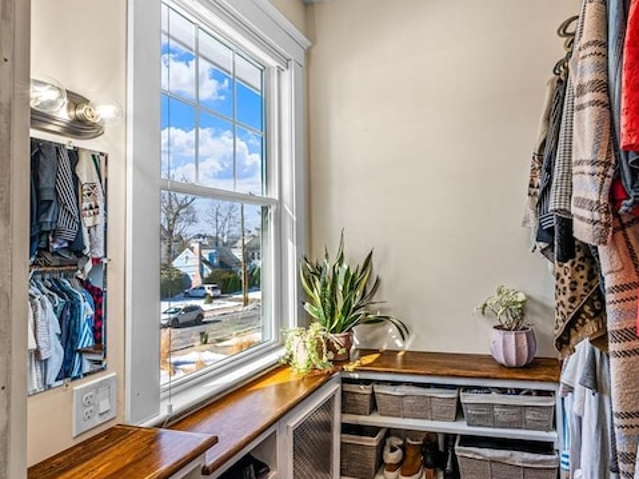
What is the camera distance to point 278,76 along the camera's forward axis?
265 centimetres

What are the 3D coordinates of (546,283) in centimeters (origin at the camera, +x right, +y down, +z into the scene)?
(118, 23, 231)

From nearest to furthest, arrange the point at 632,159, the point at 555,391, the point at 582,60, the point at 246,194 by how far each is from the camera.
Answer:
1. the point at 632,159
2. the point at 582,60
3. the point at 555,391
4. the point at 246,194

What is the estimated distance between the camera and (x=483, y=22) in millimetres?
2477

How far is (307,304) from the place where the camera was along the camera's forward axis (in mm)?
2487

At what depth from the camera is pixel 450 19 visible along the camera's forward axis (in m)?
2.54

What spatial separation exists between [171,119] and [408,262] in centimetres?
144

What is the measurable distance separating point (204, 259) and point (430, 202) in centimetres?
127

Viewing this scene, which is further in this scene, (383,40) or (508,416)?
(383,40)

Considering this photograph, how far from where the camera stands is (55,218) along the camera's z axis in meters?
1.27

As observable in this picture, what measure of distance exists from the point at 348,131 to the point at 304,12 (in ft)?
2.62

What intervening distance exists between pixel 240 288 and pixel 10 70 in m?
1.97

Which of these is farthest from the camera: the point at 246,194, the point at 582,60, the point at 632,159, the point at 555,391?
the point at 246,194

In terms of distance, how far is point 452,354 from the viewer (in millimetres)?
2466

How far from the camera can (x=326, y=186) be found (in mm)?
2790

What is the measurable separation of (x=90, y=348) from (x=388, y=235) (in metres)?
1.67

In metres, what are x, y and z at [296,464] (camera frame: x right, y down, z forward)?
(-0.09, 0.90, 1.83)

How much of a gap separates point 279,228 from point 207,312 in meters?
0.71

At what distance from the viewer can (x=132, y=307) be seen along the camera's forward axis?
1526 mm

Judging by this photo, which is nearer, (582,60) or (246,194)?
(582,60)

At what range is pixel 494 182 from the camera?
7.97 ft

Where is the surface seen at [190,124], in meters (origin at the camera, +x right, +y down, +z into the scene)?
(-0.54, -0.48, 1.98)

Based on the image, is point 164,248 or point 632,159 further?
point 164,248
